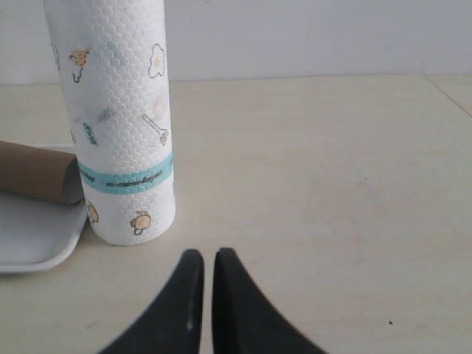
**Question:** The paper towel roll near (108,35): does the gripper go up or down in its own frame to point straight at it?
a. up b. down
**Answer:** a

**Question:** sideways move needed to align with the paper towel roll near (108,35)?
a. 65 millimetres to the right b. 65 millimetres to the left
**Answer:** b

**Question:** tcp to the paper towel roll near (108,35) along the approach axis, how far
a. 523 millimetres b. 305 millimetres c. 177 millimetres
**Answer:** c

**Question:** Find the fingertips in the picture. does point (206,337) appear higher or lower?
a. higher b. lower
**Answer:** b

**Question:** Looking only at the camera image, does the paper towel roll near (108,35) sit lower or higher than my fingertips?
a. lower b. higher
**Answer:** b

